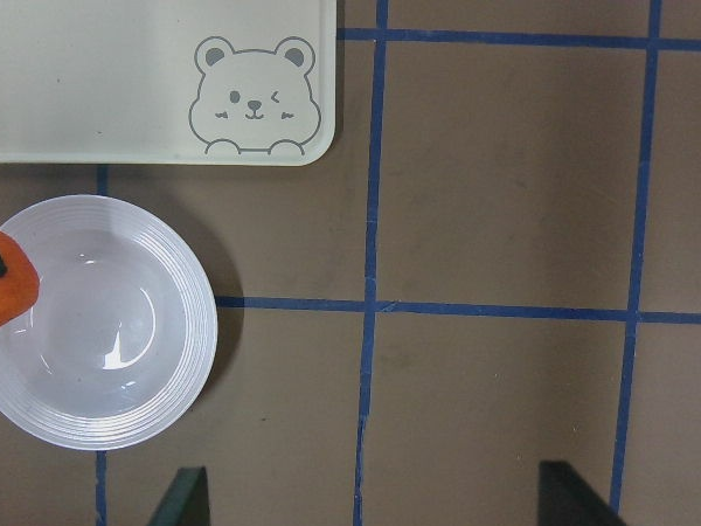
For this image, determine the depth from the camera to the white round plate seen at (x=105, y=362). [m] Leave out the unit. 0.498
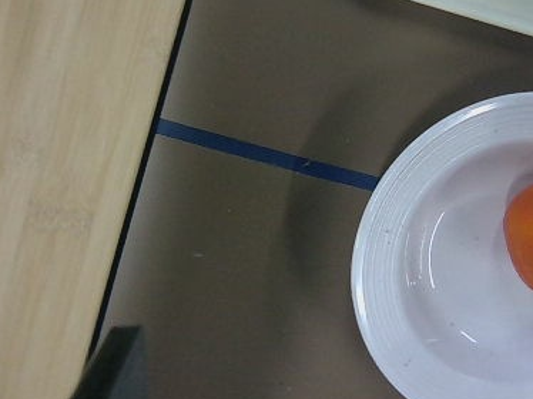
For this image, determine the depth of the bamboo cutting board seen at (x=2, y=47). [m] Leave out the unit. 0.381
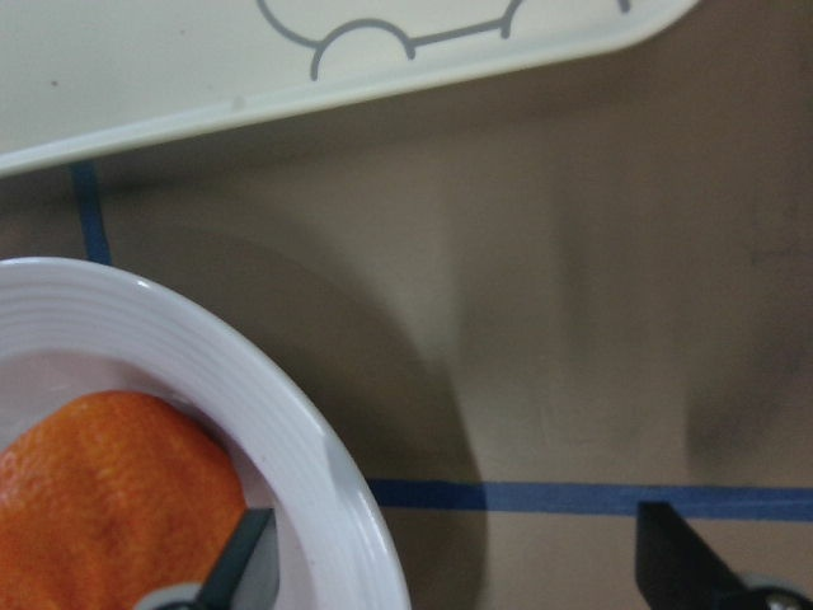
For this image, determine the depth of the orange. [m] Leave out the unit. 0.157
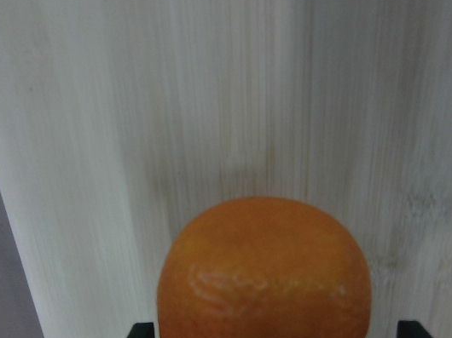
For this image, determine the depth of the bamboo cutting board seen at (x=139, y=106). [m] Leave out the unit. 0.151
